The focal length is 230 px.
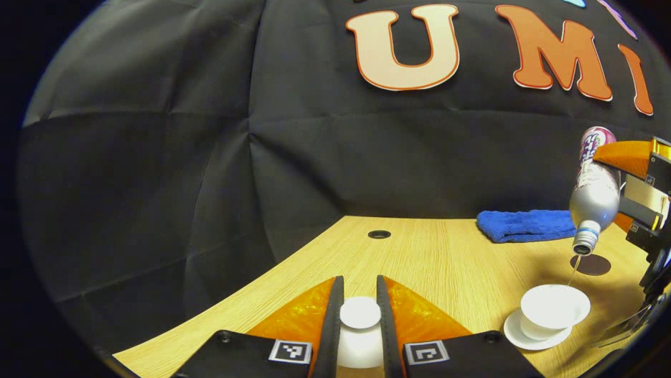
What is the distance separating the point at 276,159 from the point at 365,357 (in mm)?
667

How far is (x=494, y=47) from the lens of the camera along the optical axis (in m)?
0.379

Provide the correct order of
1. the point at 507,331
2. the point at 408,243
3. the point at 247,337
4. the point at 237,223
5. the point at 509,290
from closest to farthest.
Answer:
the point at 247,337 < the point at 507,331 < the point at 509,290 < the point at 408,243 < the point at 237,223

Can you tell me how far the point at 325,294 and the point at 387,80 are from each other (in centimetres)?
60.4

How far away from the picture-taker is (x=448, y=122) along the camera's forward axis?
1.682 ft

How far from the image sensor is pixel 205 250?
0.506 meters

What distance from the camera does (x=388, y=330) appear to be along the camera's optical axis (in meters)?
0.084

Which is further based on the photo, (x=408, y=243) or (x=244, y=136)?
(x=244, y=136)

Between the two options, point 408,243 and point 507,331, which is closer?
point 507,331

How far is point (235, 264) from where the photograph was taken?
0.601 meters

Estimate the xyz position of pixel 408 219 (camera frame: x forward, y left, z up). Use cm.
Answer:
(64.3, -21.3, -10.2)

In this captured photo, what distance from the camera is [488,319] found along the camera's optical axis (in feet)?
0.615

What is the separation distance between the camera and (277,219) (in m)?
0.740

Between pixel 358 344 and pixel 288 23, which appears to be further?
pixel 288 23

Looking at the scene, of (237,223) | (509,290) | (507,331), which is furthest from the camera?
(237,223)

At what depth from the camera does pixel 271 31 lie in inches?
23.53

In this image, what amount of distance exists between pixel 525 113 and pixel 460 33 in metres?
0.298

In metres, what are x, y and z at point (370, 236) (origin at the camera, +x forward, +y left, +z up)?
(0.550, -0.085, -0.134)

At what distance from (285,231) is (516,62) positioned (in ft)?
2.972

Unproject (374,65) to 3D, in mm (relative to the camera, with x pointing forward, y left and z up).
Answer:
(550, -103, 390)

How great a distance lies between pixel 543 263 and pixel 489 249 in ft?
0.436

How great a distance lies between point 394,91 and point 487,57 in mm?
287

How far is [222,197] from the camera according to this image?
1.875 feet
